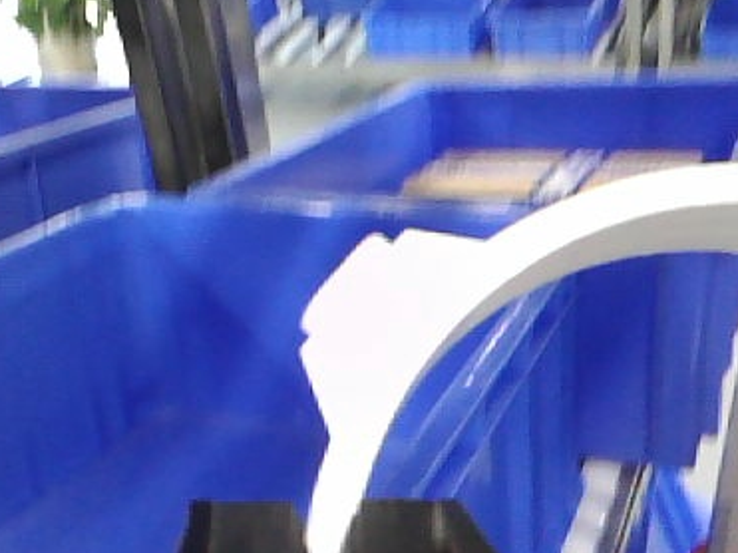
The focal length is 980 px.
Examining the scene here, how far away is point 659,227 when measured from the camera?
0.130 m

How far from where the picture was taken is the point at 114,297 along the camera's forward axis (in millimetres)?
640

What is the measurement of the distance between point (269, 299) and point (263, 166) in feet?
0.506

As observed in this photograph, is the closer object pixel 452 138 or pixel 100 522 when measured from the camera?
pixel 100 522

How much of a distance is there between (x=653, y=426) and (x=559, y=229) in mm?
506

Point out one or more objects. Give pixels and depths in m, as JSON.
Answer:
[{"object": "white PVC pipe", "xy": [583, 239], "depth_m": 0.125}]

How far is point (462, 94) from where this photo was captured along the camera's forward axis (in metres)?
1.030

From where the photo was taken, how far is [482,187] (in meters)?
0.912

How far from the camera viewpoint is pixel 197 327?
65.2 cm

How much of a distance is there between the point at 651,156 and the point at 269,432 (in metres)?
0.507

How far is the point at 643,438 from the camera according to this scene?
23.79 inches

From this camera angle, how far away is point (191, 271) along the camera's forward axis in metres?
0.640

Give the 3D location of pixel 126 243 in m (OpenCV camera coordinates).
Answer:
(-0.161, -0.022, 0.641)

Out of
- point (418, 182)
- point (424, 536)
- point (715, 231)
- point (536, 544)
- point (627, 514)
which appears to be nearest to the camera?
point (424, 536)

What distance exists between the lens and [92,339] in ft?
2.057

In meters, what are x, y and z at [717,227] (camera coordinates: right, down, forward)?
(0.046, -0.006, 0.132)

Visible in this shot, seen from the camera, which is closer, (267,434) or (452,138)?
(267,434)

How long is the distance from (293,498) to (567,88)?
0.562 m
